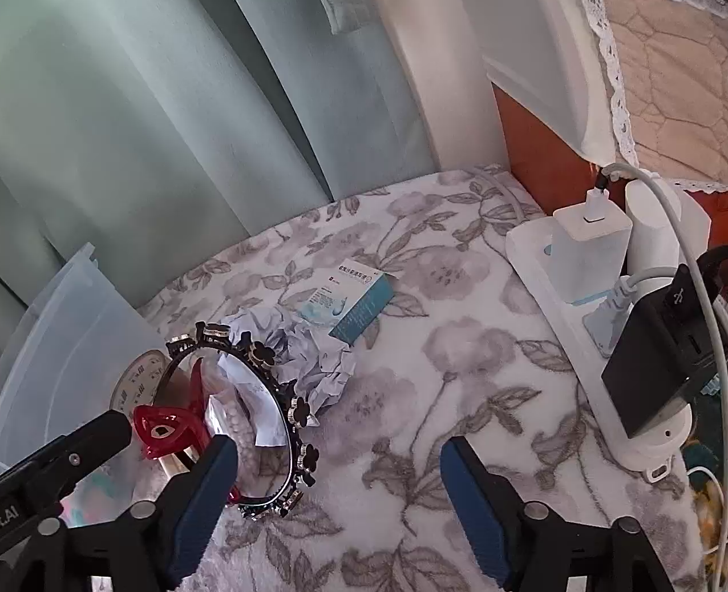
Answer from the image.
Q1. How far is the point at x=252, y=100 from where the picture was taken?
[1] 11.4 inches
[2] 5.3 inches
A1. 1

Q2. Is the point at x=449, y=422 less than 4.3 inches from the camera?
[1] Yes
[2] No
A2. 2

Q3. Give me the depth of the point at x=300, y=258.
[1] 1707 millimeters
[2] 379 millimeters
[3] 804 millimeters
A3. 2

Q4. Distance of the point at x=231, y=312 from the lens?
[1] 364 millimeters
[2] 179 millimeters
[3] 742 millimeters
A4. 1

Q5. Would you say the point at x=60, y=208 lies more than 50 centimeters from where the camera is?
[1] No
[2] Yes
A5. 1

